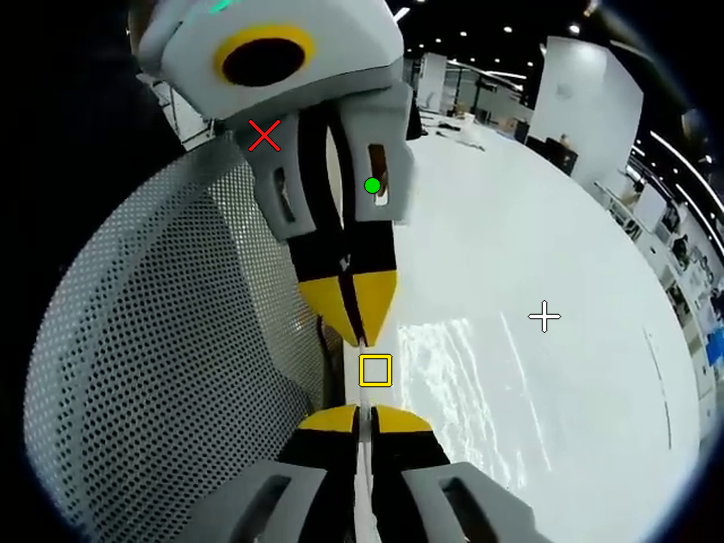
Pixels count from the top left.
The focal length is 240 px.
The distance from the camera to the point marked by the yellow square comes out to eighteen centimetres.
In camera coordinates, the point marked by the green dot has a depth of nine centimetres.
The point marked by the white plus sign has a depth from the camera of twenty-three centimetres.
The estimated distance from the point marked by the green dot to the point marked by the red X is six centimetres.
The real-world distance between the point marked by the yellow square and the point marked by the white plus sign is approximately twenty-two centimetres.
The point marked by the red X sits eight centimetres from the camera.
